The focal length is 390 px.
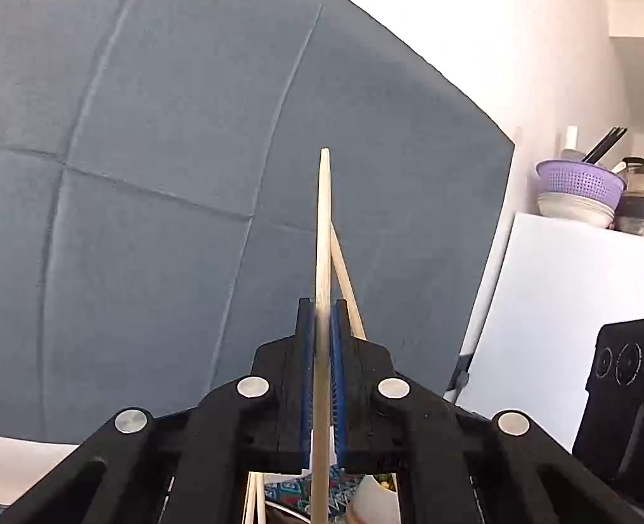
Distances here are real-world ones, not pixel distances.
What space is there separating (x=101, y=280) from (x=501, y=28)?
842 millimetres

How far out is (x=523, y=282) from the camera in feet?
2.668

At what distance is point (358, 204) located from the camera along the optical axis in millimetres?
517

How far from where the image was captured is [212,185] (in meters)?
0.383

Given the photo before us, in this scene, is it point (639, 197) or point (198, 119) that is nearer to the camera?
point (198, 119)

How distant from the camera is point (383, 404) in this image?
7.7cm

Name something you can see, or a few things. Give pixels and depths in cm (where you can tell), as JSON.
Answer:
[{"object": "thin pale wooden chopstick", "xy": [322, 309]}, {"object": "white cabinet", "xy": [574, 309], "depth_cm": 71.5}, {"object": "grey-blue cloth backdrop", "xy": [67, 183], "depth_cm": 28.9}, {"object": "purple colander", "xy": [580, 179], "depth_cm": 69.8}]

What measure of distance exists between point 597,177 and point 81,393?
0.966 m

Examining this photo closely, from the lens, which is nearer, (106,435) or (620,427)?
(106,435)

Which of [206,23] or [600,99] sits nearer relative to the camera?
[206,23]

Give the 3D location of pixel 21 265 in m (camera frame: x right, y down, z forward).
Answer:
(-0.273, 0.013, 0.278)

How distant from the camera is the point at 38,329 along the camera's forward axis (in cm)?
30.2

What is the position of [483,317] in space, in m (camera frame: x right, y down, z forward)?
(0.384, 0.140, 0.874)

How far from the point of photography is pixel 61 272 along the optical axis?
306 mm

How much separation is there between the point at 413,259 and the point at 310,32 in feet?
1.263

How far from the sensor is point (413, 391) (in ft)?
0.263

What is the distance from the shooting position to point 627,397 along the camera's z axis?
139mm

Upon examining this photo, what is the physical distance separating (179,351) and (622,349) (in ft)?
1.327
